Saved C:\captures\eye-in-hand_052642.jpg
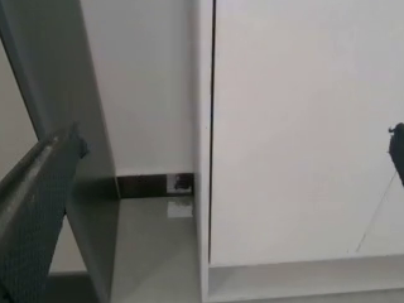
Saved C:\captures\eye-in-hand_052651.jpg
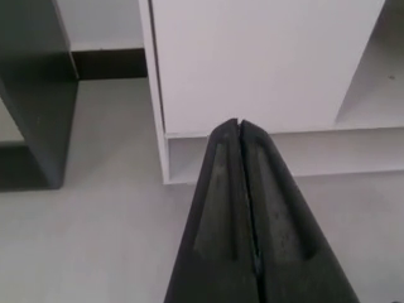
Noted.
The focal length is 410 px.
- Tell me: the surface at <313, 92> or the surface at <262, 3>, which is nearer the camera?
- The nearer one is the surface at <262, 3>.
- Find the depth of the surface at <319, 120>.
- The surface at <319, 120> sits about 20.3in away.
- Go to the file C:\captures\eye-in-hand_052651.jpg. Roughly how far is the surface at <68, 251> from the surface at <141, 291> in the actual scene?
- The distance is about 4.5in.
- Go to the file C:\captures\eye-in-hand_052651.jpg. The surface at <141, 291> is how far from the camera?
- Maybe 20.8in.
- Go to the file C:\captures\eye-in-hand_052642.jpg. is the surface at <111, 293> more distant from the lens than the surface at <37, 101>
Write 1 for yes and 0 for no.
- 1
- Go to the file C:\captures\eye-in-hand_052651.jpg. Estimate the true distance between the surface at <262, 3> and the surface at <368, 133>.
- Estimated: 13.8in.
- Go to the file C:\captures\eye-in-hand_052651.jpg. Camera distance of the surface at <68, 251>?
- I'd estimate 21.8in.
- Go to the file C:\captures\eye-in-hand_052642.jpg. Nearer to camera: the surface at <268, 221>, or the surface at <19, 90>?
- It's the surface at <19, 90>.
